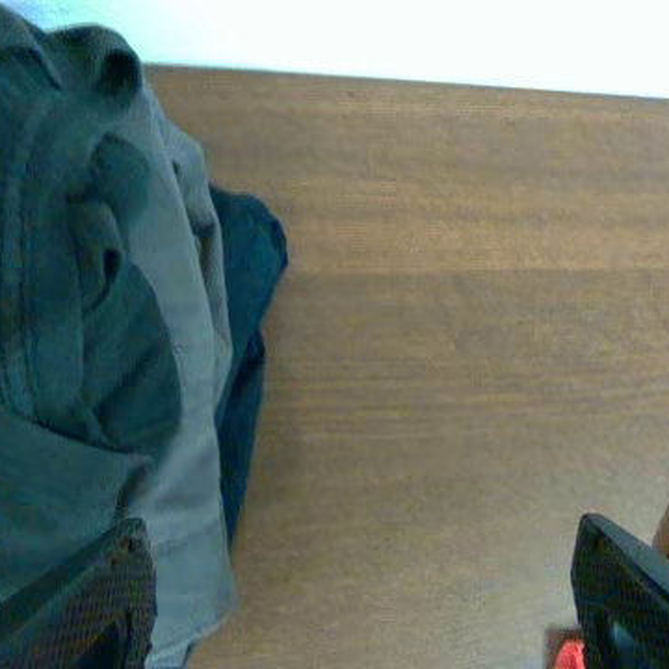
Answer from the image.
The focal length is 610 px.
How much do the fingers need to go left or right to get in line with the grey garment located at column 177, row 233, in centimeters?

left: 8.4 centimeters

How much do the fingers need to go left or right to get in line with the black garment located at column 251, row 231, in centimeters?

left: 6.3 centimeters

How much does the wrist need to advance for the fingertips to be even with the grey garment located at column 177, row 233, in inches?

around 7.4 inches

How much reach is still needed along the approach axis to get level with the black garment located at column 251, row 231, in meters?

around 0.246 meters

